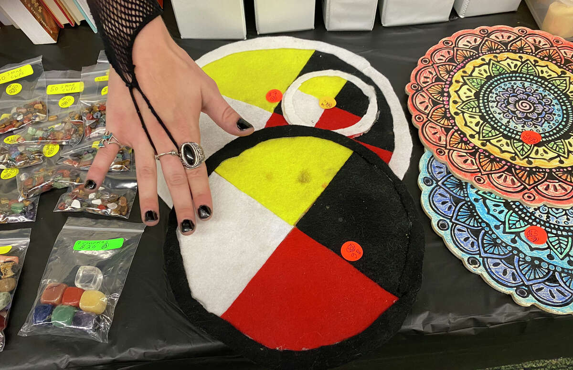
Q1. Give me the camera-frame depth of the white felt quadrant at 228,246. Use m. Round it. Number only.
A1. 0.34

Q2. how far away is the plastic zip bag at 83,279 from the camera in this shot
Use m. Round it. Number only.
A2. 0.33

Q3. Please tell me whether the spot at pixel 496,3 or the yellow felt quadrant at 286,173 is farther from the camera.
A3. spot at pixel 496,3

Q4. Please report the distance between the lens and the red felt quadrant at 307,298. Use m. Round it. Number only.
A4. 0.32

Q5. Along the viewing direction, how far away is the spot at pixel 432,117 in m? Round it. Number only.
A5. 0.39

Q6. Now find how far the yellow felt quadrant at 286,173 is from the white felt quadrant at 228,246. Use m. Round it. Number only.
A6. 0.08

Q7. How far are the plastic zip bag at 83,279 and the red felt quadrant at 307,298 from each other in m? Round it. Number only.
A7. 0.16

